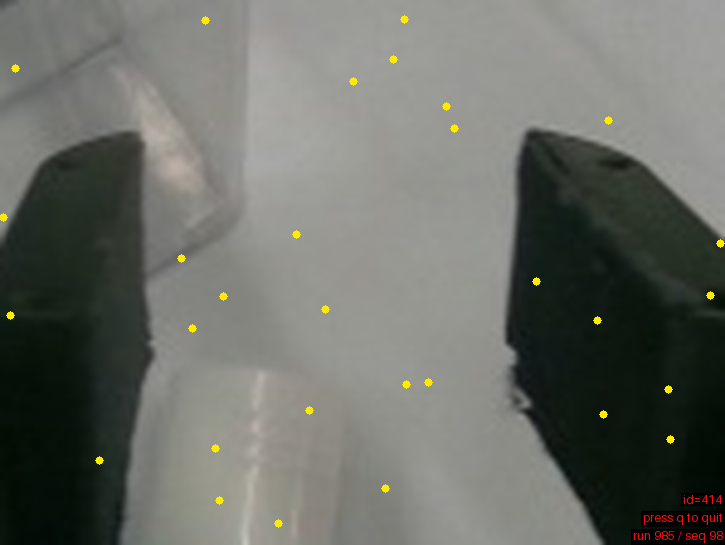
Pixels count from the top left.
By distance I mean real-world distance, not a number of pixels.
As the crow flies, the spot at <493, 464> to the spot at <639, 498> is 3.5 inches.
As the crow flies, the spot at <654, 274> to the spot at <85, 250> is 1.6 inches.
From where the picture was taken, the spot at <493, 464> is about 6.6 inches away.
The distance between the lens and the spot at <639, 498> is 3.1 inches.
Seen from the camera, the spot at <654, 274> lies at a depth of 3.0 inches.
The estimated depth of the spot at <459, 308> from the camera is 6.9 inches.
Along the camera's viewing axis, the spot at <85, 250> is 3.2 inches out.
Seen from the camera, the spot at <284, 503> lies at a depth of 5.4 inches.
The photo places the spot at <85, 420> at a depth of 2.9 inches.
